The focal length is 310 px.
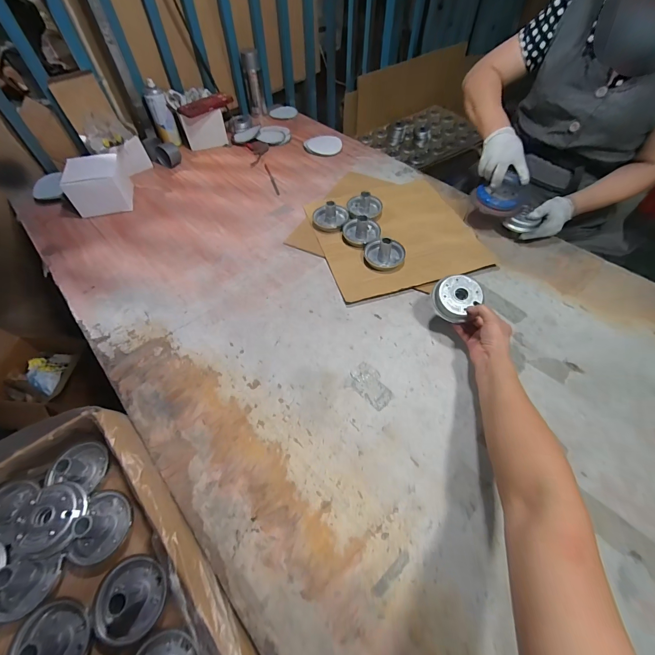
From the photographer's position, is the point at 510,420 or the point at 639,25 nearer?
the point at 510,420

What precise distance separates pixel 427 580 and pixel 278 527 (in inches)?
8.08

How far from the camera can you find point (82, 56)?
0.93 meters

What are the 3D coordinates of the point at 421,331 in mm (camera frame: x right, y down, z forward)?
(189, 9, 625)

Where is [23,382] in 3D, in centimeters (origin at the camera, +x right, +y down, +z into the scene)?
(-106.1, 19.1, 108.5)

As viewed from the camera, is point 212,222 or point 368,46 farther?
point 368,46

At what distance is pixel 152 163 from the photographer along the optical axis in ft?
3.41

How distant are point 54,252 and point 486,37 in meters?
2.44

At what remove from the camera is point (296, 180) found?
98.1 cm

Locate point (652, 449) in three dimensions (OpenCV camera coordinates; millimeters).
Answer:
(527, 198, 504)

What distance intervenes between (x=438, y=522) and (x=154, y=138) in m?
1.35

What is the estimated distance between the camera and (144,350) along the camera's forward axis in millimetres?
608

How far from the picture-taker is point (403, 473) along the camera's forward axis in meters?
0.47

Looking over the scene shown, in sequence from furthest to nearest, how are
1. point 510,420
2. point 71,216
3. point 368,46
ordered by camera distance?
point 368,46
point 71,216
point 510,420

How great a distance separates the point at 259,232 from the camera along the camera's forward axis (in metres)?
0.82

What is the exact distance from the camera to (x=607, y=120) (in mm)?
722

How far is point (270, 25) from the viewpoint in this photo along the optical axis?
122.1 centimetres

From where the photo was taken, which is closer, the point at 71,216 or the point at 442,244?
the point at 442,244

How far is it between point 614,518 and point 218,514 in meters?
0.57

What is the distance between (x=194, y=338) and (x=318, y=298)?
0.27 metres

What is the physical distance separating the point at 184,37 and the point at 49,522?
4.608 ft

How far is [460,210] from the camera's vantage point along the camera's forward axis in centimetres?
89.1

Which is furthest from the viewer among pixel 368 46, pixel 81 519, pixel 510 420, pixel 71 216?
pixel 368 46
